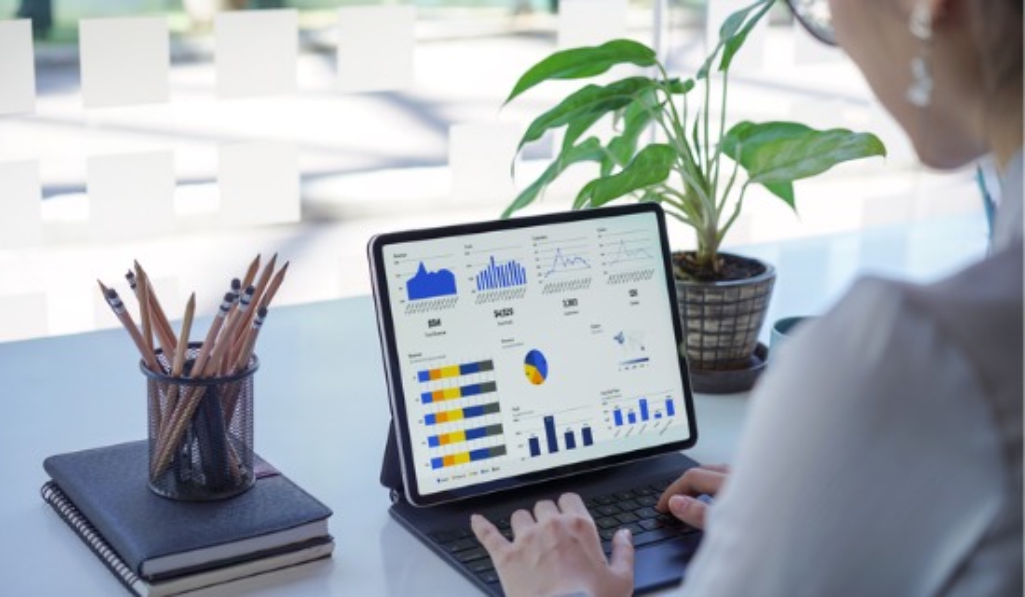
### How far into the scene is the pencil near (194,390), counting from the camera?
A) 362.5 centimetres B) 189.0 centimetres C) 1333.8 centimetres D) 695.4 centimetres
B

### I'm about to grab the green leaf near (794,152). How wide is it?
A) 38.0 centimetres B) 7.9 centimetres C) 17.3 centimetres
B

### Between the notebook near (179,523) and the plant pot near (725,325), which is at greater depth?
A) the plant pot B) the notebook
A

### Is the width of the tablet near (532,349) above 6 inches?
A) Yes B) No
A

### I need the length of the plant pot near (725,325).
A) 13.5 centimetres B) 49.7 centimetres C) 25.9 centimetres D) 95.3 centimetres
A

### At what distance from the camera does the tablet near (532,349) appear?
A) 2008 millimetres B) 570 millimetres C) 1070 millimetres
A

